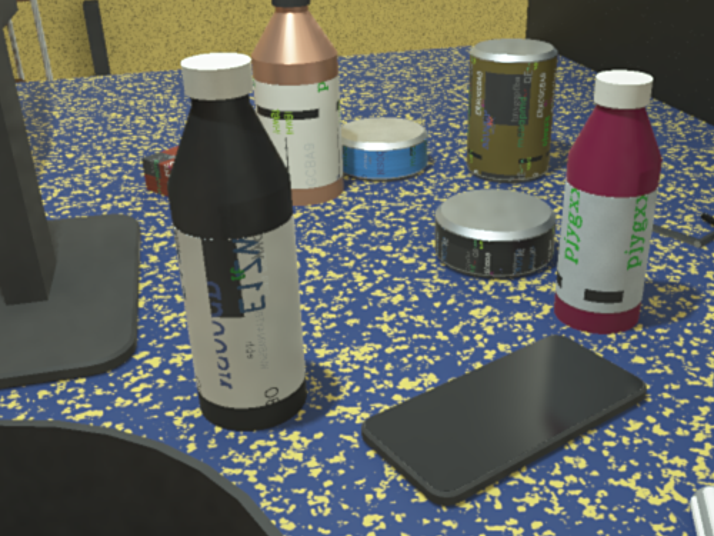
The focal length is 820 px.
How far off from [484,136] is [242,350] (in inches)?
14.94

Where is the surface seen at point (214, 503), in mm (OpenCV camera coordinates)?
(-38, 64, 223)

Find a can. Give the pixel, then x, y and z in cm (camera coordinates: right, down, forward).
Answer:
[383, 149], at (2.3, -10.2, 71.1)

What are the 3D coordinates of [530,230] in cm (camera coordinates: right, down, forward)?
(11.6, -2.5, 54.7)

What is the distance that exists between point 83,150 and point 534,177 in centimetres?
44.1

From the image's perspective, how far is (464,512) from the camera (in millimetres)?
364

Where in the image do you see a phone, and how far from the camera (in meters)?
[500, 418], 0.410 meters

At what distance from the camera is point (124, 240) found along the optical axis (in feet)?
2.001

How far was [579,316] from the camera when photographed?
0.493 meters

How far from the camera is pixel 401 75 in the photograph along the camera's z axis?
1065 millimetres

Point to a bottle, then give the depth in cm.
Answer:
[236,252], 37.5 cm

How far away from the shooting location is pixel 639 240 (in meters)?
0.467

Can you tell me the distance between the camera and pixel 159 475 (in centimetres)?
23.6

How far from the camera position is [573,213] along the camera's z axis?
1.549 ft

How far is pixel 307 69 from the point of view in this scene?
0.636m

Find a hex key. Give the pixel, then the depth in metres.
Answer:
(686, 237), 0.598 metres

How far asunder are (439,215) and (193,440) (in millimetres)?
246

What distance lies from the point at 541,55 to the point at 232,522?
1.787 ft
